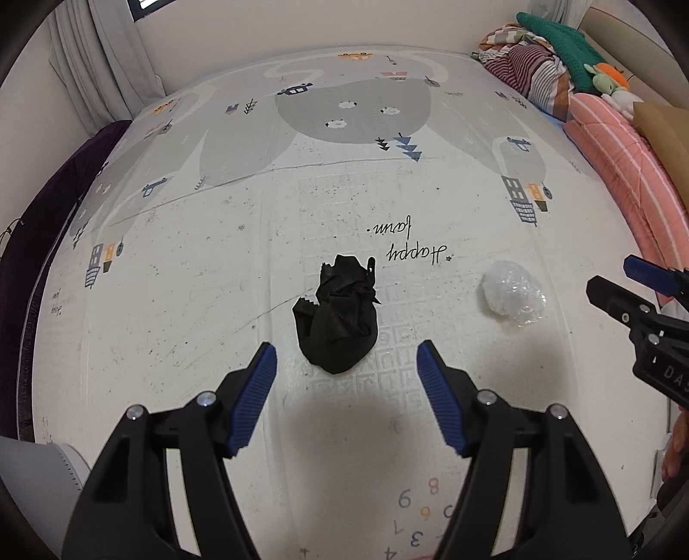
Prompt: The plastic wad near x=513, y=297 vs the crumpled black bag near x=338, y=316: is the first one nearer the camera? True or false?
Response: False.

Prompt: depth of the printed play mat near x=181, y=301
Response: 31.4 cm.

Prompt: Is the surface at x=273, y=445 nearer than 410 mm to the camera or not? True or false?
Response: True.

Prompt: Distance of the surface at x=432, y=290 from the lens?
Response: 30.5 cm.

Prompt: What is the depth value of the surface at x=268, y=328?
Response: 29.3 cm.

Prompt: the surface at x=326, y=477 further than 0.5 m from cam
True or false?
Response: False.

